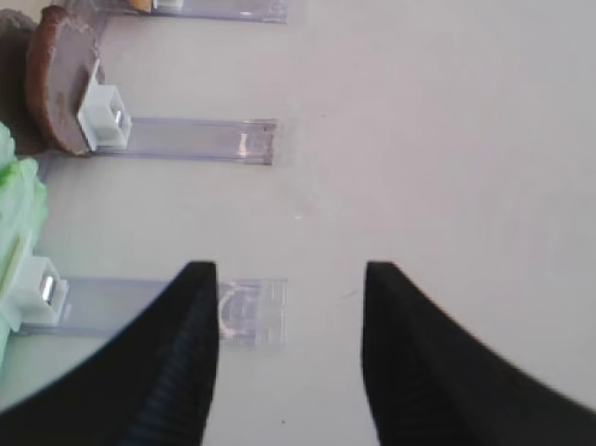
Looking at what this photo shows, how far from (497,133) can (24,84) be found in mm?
309

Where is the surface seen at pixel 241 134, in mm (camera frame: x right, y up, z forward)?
(-40, 63, 413)

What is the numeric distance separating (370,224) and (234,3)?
243mm

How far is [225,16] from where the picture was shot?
1.582ft

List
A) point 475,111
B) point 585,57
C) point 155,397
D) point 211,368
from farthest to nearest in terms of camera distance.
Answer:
point 585,57
point 475,111
point 211,368
point 155,397

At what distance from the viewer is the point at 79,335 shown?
1.093 ft

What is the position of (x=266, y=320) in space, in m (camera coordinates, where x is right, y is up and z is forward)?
(-0.018, -0.055, 0.340)

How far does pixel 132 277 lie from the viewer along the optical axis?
1.156ft

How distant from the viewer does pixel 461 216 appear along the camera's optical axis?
38.0 centimetres

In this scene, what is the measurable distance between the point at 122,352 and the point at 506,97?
16.25 inches

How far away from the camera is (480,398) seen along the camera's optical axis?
72mm

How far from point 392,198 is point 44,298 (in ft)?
0.710

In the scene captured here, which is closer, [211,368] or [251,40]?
[211,368]

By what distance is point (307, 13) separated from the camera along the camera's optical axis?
1.597ft

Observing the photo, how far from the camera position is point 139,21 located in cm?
47.8

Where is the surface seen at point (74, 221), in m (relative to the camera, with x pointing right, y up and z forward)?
(-0.142, 0.001, 0.374)

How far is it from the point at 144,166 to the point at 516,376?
349 millimetres

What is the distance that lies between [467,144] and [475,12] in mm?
149

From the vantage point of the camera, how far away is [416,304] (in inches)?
3.96

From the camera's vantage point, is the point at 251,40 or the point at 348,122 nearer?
the point at 348,122

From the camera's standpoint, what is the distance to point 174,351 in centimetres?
8.4

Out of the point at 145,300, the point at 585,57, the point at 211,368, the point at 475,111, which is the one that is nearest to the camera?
the point at 211,368

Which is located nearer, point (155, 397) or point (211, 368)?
point (155, 397)
